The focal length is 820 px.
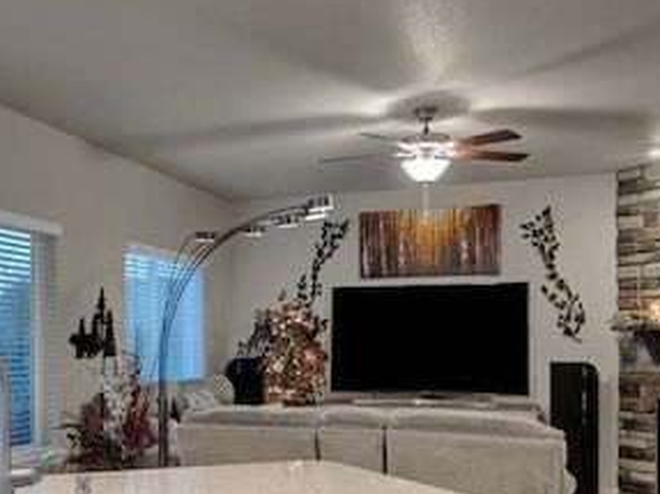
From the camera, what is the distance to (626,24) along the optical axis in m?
3.98

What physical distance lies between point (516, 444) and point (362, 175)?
3.60 metres

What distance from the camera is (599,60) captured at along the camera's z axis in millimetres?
4451

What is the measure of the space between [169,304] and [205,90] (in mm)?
2437

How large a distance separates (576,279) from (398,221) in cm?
162

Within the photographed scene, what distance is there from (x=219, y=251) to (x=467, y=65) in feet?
14.3

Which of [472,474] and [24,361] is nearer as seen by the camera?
[472,474]

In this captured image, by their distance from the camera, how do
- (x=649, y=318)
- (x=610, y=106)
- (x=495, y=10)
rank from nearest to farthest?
(x=495, y=10) → (x=610, y=106) → (x=649, y=318)

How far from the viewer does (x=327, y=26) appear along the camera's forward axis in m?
3.72

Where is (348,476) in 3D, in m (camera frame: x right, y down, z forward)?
(0.05, 0.70, 2.48)

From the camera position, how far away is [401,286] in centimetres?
800

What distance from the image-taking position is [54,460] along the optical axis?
2.06m

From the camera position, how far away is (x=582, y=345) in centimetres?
752

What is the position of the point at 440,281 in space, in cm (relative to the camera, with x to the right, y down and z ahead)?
(99, 34, 796)

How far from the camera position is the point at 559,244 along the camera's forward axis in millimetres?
7670

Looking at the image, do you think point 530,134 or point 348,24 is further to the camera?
point 530,134

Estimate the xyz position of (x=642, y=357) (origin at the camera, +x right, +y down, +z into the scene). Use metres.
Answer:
(2.48, 0.93, 7.20)

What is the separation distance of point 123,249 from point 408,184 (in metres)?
3.05

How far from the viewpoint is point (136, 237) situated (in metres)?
6.18

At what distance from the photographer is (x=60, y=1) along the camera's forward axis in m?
3.26

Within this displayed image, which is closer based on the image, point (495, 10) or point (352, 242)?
point (495, 10)

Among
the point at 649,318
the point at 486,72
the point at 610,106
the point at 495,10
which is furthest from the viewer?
the point at 649,318

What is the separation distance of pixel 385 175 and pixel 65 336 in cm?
327
